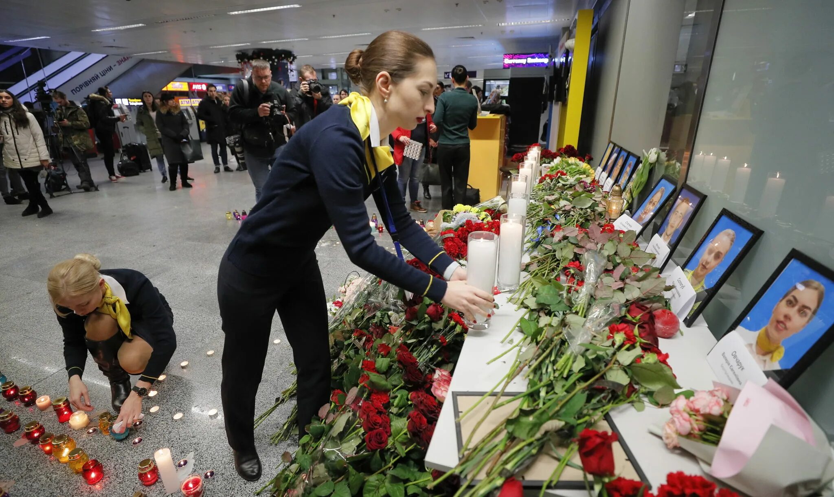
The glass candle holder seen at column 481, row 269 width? 0.08m
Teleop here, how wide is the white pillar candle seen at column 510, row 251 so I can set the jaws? 0.07m wide.
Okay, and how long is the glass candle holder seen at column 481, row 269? 0.27m end to end.
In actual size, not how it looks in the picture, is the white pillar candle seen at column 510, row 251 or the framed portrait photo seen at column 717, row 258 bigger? The framed portrait photo is bigger.
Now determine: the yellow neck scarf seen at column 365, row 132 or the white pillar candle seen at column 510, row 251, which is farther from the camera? The white pillar candle is deeper.
